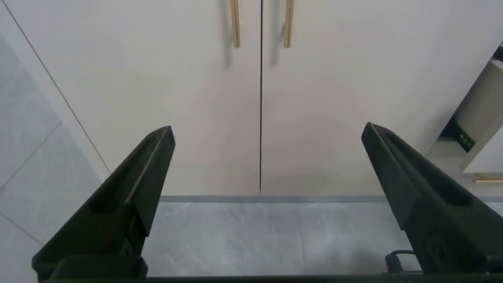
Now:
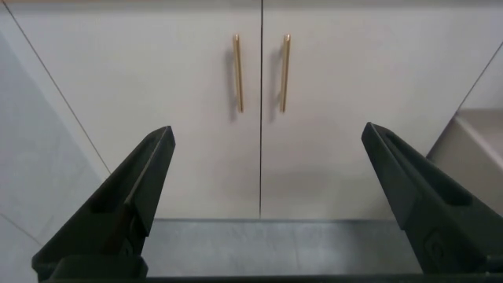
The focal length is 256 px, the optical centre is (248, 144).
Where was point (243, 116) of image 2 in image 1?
[240, 59]
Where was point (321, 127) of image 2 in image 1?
[332, 74]
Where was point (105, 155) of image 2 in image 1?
[81, 114]
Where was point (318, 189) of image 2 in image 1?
[327, 159]
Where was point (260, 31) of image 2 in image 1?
out of view
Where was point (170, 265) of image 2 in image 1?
[161, 249]
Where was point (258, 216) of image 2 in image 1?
[259, 193]
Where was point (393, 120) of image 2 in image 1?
[418, 64]
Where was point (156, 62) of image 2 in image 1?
out of view
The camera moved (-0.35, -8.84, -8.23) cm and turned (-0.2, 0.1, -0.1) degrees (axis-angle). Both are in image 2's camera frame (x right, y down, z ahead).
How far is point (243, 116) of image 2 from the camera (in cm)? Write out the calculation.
Match in image 1: (240, 59)
Lens distortion: small
Without the rotation = (240, 59) rotated by (0.2, -0.1, 0.1) degrees = (240, 58)
Shift in y = 58 - 116 = -58 px
Pixels from centre = 58 - 144 = -86 px
Depth = (focal length * move down - pixels from centre * move ahead) / shift = (256 * (-8.84) - (-86) * (-8.23)) / (-58) = (-2263.04 - 707.78) / (-58) = -2970.82 / (-58) = 51.2 cm
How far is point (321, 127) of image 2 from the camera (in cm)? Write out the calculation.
Match in image 1: (332, 74)
Lens distortion: small
Without the rotation = (332, 74) rotated by (0.2, -0.1, 0.1) degrees = (332, 73)
Shift in y = 73 - 127 = -54 px
Pixels from centre = 73 - 144 = -71 px
Depth = (focal length * move down - pixels from centre * move ahead) / shift = (256 * (-8.84) - (-71) * (-8.23)) / (-54) = (-2263.04 - 584.33) / (-54) = -2847.37 / (-54) = 52.7 cm
